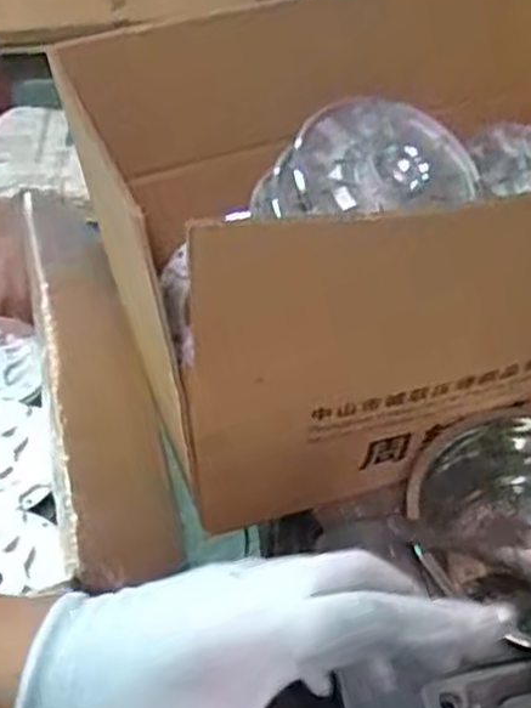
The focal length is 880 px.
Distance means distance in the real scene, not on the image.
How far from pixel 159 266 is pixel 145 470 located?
22.2cm

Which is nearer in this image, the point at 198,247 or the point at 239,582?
the point at 239,582

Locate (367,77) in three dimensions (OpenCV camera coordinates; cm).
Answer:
(8.9, -23.6, 80.8)

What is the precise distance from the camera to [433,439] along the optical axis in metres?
0.742

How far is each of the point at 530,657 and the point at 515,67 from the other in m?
0.519

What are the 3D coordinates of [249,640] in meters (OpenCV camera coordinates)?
(-0.005, 0.090, 0.266)

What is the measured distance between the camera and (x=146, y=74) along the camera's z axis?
73.2cm

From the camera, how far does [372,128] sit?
2.106 ft

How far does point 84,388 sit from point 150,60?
0.936ft

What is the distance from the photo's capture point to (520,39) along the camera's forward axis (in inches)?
31.55

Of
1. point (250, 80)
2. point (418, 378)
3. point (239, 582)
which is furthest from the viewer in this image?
point (250, 80)

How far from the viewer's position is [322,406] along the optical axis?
26.54 inches

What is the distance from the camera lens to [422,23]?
78.4cm

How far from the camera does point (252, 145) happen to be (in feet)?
2.667

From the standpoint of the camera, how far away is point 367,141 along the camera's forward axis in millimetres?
632

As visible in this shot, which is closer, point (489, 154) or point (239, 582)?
point (239, 582)

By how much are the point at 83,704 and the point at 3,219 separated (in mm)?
667

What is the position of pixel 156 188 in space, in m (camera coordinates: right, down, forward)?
(-0.096, -0.141, 0.803)

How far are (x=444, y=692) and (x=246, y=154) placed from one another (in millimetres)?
491

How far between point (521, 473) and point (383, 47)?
381mm

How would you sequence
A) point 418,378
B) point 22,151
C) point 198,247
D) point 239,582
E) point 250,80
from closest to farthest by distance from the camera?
point 239,582, point 198,247, point 418,378, point 250,80, point 22,151

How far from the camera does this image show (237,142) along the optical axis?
0.805 m

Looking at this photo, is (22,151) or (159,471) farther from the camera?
(22,151)
